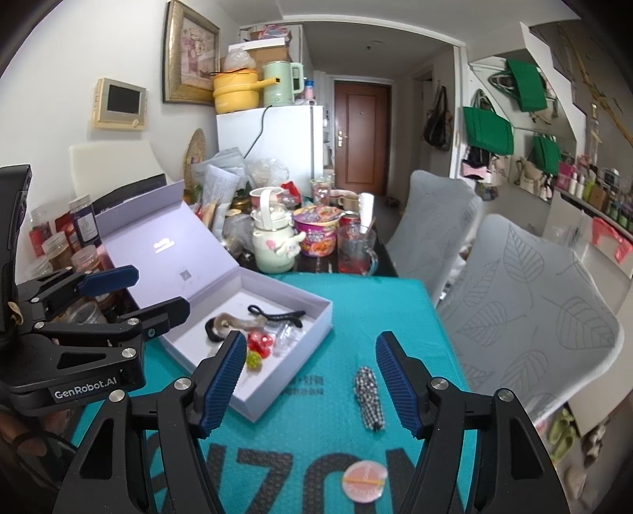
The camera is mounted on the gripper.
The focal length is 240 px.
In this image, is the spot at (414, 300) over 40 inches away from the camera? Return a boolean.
False
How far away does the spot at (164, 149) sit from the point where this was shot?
70.7 centimeters
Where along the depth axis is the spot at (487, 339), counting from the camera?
39.4 centimeters
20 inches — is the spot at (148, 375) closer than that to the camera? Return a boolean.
True
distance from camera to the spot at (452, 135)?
147.3 centimeters
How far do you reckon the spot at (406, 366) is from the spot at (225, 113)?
122.6 centimeters
